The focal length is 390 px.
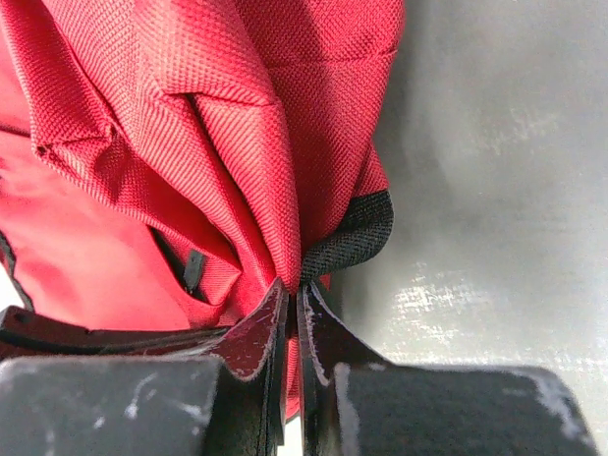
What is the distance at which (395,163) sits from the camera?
15.9 cm

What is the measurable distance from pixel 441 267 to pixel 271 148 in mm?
86

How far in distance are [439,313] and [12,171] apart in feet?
1.006

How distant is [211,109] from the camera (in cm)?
11.9

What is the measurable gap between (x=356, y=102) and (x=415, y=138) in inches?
1.35

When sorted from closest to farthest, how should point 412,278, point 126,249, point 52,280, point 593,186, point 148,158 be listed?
point 593,186 → point 148,158 → point 412,278 → point 126,249 → point 52,280

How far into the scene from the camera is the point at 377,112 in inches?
5.22

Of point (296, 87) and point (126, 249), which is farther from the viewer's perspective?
point (126, 249)

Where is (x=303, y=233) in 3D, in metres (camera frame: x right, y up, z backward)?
(0.000, -0.002, -0.151)

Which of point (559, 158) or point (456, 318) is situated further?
point (456, 318)

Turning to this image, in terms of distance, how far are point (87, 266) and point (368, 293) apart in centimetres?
21.0

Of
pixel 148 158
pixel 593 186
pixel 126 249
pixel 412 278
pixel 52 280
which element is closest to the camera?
pixel 593 186

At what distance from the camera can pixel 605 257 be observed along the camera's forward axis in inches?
4.64

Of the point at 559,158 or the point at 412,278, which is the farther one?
the point at 412,278

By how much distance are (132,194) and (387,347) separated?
0.134 meters

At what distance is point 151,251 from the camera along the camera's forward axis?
23.9cm

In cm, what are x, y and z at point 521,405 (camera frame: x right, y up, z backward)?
(1.8, -1.5, -3.2)

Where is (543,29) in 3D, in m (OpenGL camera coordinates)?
(0.072, 0.060, -0.115)

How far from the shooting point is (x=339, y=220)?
0.489 feet

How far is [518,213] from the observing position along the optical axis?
0.433 feet

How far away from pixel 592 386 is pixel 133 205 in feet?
0.593

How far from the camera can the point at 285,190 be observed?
0.124 metres

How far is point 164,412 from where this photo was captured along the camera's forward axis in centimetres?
3.1
